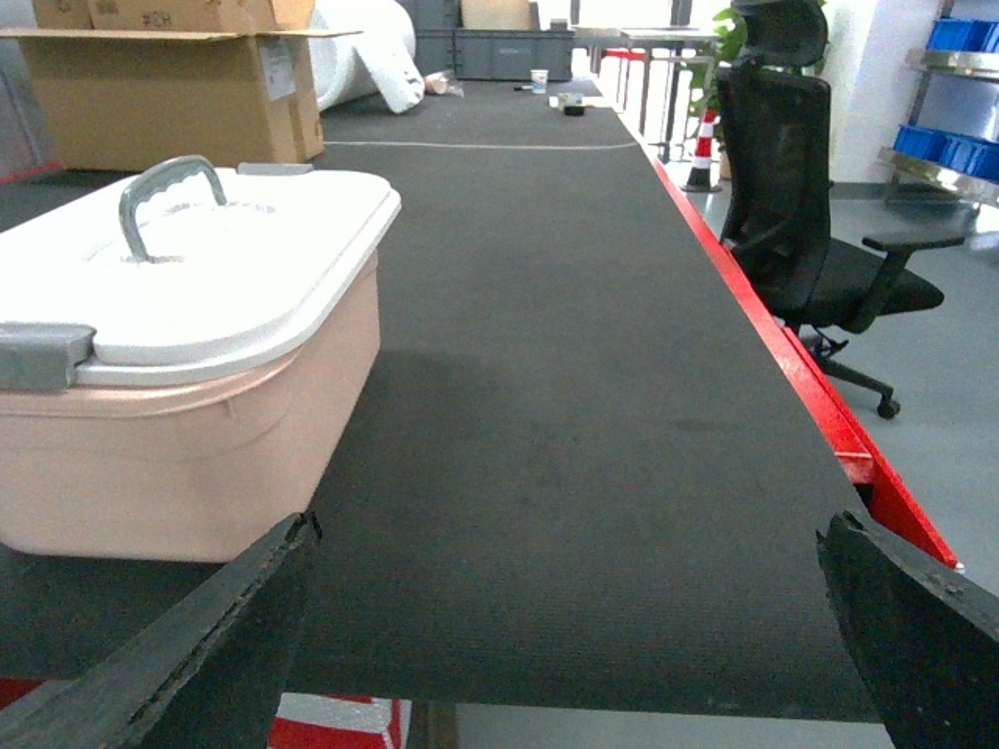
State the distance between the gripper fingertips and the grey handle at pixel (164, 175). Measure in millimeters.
404 millimeters

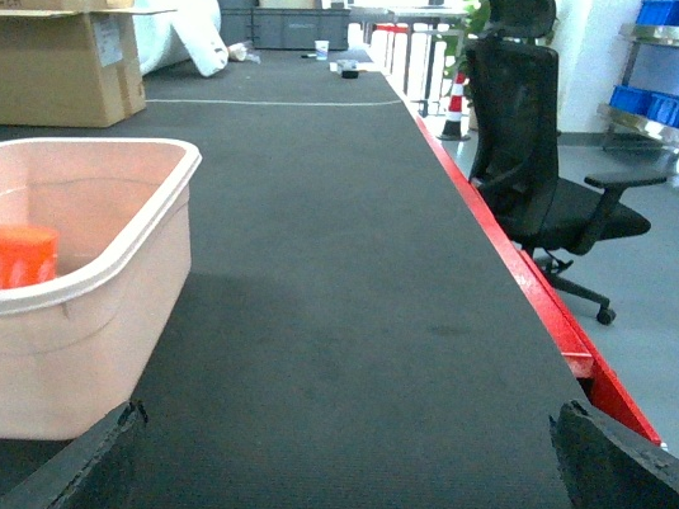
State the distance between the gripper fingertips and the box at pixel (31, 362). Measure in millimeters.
271 millimeters

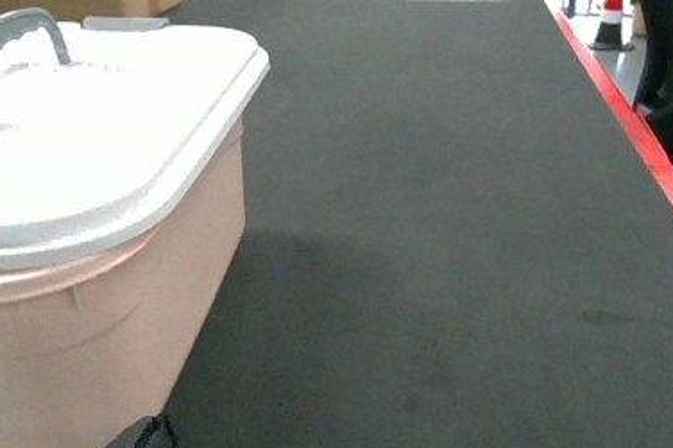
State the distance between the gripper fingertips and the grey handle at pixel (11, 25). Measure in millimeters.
415 millimeters

